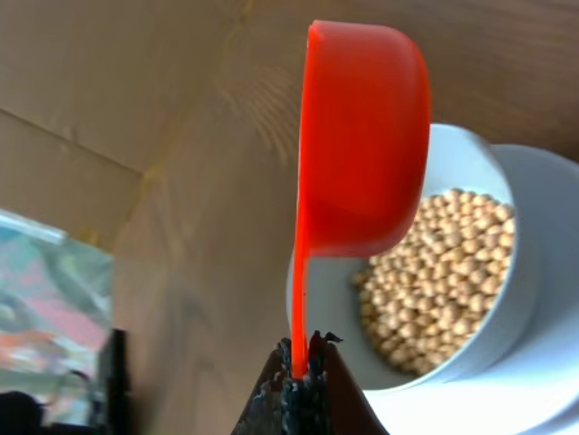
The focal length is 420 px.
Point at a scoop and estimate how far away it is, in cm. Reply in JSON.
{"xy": [366, 114], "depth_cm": 9.5}
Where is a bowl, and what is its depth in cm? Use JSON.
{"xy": [464, 168], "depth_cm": 18.7}
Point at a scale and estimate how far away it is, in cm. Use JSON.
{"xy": [533, 412], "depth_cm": 15.5}
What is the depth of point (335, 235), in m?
0.101
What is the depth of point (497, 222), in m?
0.185
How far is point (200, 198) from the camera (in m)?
0.636
